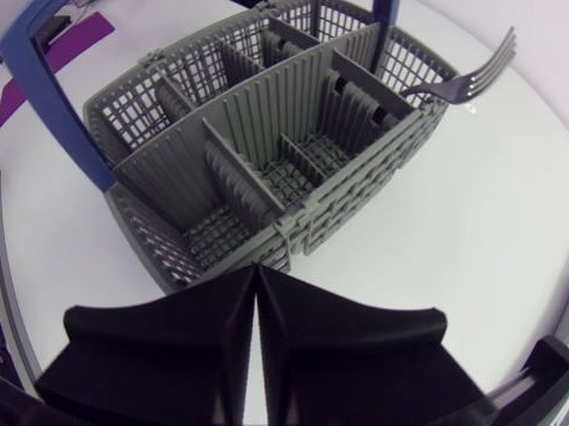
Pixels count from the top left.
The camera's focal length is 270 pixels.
| the basket at column 245, row 130 observed depth | 18.0 cm |
| pixel column 287, row 83 z-depth | 17.4 cm |
| pixel column 273, row 78 z-depth | 16.2 cm |
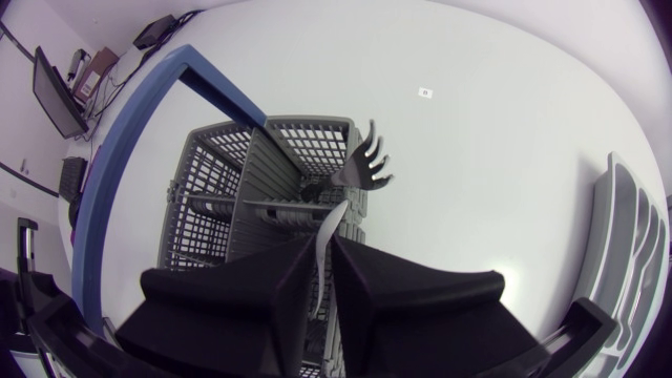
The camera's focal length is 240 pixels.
| pixel column 386, row 12 observed depth | 35.8 cm |
| pixel column 369, row 32 z-depth | 34.6 cm |
| pixel column 436, row 322 z-depth | 3.4 cm |
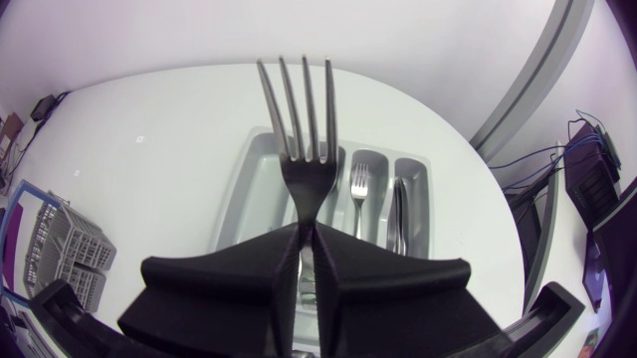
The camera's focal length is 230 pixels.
| pixel column 268, row 151 observed depth | 37.1 cm |
| the fork at column 310, row 177 z-depth | 10.1 cm |
| the organizer at column 261, row 189 z-depth | 34.9 cm |
